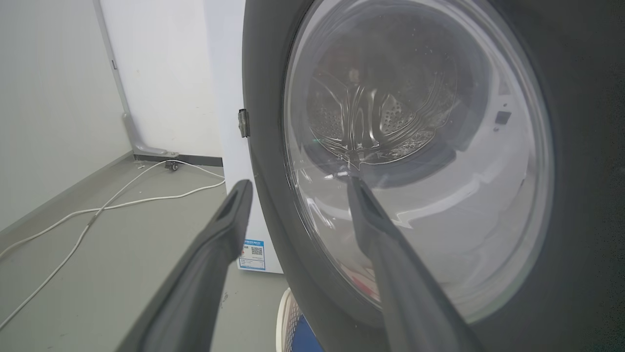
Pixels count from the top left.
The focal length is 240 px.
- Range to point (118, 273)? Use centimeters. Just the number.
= 64.9
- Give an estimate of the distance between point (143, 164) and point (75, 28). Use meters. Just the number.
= 0.595
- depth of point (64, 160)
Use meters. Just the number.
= 0.811
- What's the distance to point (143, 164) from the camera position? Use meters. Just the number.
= 1.160
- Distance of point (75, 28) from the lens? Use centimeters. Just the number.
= 79.2
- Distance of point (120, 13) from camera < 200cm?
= yes
